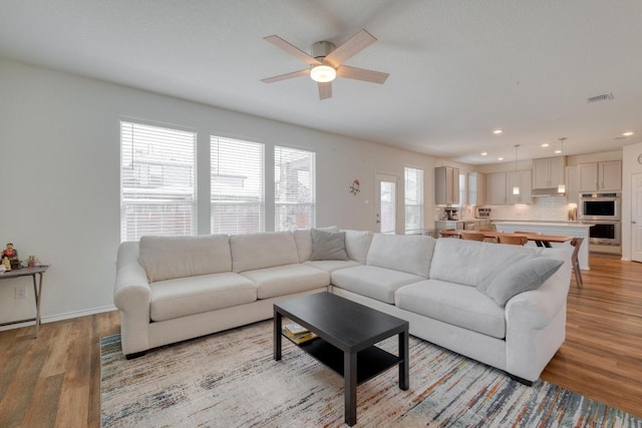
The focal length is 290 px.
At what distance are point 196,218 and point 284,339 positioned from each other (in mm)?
2280

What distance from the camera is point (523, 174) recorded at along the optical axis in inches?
344

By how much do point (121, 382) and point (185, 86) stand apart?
10.2 ft

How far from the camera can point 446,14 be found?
217cm

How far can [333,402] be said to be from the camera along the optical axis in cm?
183

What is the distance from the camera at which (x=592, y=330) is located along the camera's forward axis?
2852 millimetres

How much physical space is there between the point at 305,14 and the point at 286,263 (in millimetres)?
2711

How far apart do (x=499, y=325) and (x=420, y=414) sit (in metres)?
0.85

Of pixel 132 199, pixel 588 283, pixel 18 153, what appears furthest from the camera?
pixel 588 283

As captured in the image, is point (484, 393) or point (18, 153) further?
point (18, 153)

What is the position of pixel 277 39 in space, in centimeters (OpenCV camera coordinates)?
(-31, -124, 206)

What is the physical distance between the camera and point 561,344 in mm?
2453

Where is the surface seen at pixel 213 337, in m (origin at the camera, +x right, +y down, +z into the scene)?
(-1.02, 1.16, 2.74)

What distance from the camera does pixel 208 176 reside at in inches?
164

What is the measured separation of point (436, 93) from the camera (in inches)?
146

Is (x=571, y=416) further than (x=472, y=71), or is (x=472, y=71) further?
(x=472, y=71)

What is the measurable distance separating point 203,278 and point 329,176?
328 cm

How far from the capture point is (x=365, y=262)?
3.93 meters

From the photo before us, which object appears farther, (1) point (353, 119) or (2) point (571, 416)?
(1) point (353, 119)

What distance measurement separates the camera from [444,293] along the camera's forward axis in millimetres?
2512

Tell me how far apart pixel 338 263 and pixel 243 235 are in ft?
4.29

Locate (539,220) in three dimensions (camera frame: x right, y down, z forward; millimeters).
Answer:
(6512, 180, 8672)

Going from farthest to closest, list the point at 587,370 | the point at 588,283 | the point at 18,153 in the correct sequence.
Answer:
the point at 588,283, the point at 18,153, the point at 587,370
